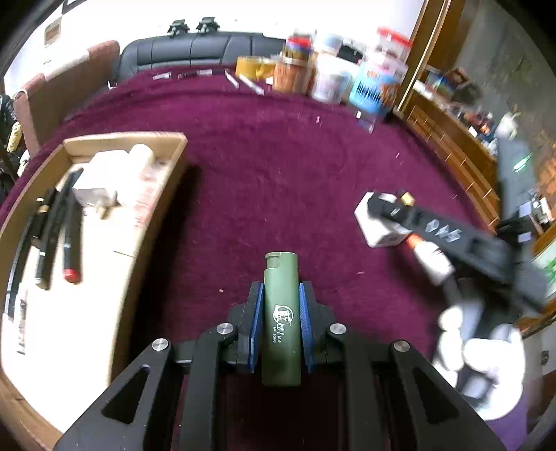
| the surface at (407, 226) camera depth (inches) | 4.5 |
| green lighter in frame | true |
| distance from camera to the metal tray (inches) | no metal tray in view |
